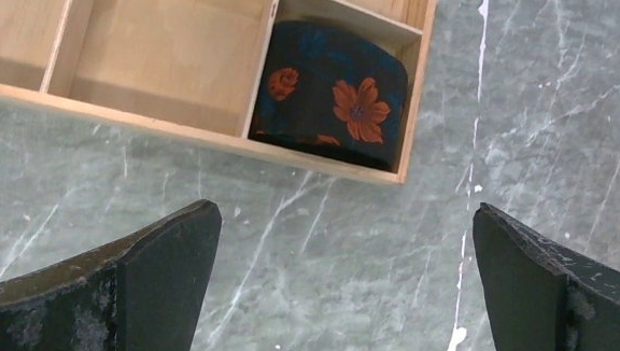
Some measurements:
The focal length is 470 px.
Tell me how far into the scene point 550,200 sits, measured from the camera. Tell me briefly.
Its depth is about 41.6 cm.
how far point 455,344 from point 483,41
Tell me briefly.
About 26.5 cm, straight-line.
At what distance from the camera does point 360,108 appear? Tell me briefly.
About 28.6 cm from the camera.
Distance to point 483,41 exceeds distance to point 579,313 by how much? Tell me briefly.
Approximately 32.6 cm.
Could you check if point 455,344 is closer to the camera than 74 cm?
Yes
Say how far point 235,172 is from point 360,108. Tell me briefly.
Straight line: 10.6 cm.
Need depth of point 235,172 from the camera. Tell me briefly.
33.9 cm from the camera.
